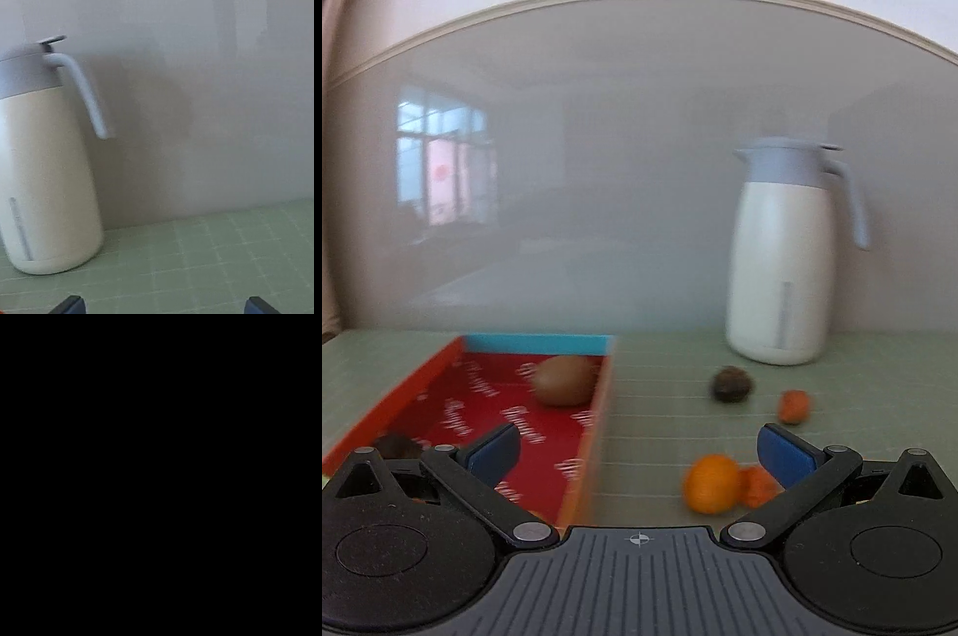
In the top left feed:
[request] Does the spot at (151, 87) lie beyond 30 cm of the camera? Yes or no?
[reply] Yes
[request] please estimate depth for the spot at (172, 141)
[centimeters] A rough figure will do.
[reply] 50 cm
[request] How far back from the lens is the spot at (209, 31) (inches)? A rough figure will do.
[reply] 19 in
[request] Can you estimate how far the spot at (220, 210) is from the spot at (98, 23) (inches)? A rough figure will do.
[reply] 13 in
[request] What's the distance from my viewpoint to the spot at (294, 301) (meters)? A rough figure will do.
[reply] 0.29 m
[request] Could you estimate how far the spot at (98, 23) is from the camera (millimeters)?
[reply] 471 mm
